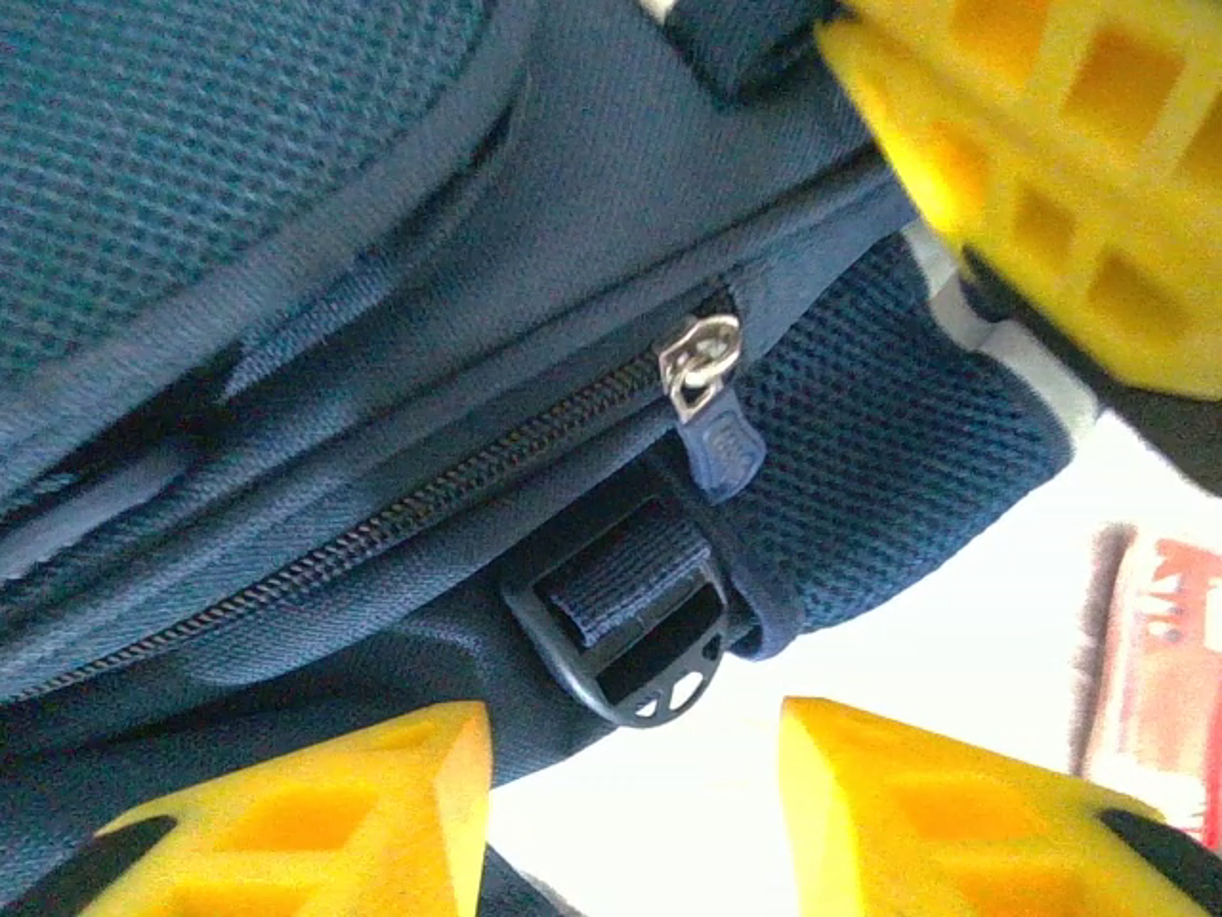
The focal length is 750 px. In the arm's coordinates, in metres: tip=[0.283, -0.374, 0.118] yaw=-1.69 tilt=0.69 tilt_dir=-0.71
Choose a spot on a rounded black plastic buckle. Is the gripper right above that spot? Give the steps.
Rounded black plastic buckle: pixel (640, 640)
Spot straight below the gripper: (542, 691)
Offset right in the picture ≈ 0.012 m
Offset up in the picture ≈ 0.009 m
Picture right, in the arm's axes = (cos(yaw), sin(yaw)) = (cos(-1.69), sin(-1.69)) = (-0.119, -0.993)
Picture up, in the arm's axes = (-sin(yaw), cos(yaw)) = (0.993, -0.119)
Move = offset right * picture right + offset up * picture up = 0.012 * (-0.119, -0.993) + 0.009 * (0.993, -0.119) = (0.008, -0.013) m
Goal = tip + move = (0.283, -0.374) + (0.008, -0.013) = (0.291, -0.387) m
Length of the move = sqrt(0.008^2 + (-0.013)^2) = 0.015 m
Lined up (within 0.02 m)? 0.015 < 0.02, so yes
